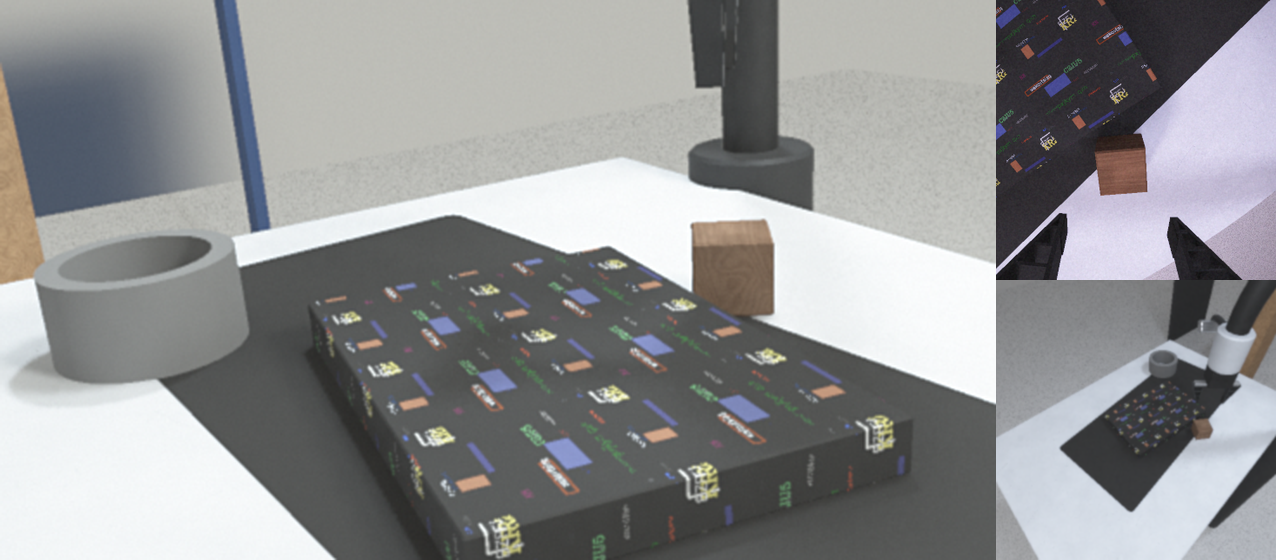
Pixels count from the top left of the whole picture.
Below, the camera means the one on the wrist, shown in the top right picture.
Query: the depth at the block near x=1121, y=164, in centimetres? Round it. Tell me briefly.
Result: From where the picture was taken, the block near x=1121, y=164 is about 22 centimetres away.
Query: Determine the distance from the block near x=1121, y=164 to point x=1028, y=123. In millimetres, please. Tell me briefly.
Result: Measured point to point, the block near x=1121, y=164 and point x=1028, y=123 are 84 millimetres apart.
